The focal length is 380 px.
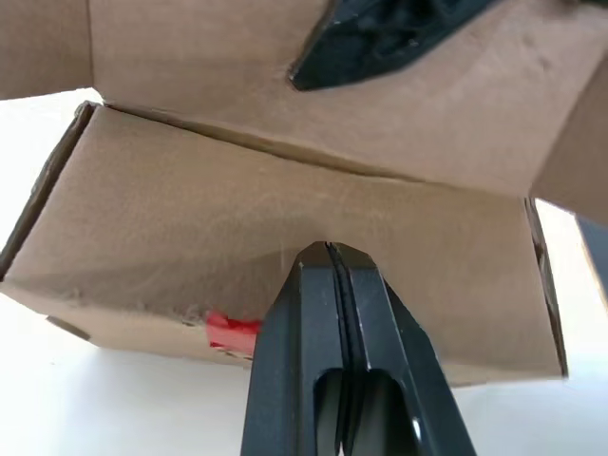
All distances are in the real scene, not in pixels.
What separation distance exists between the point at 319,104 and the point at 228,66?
0.030 meters

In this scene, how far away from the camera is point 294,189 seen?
0.115 m

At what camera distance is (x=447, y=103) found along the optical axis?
11.6 centimetres

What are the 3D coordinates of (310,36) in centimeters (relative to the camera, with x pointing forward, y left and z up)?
(10.4, -0.2, 5.4)

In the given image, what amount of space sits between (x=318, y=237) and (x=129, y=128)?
6.4 cm

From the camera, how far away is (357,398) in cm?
6.2

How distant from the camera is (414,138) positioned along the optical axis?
11.8 cm

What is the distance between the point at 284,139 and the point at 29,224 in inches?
2.91

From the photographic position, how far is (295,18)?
102 millimetres

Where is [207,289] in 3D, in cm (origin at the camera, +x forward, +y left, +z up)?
(9.2, 2.4, -1.5)

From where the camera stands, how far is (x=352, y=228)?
0.374 ft

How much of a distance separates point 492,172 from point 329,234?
0.073 meters

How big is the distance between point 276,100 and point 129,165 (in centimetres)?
4.7

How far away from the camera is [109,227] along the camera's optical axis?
0.094m

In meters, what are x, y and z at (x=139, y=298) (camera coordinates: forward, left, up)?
(0.087, 0.039, -0.016)

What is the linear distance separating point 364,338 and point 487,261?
0.081m

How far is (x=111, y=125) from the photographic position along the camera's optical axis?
0.352 feet

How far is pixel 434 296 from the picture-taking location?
112 millimetres
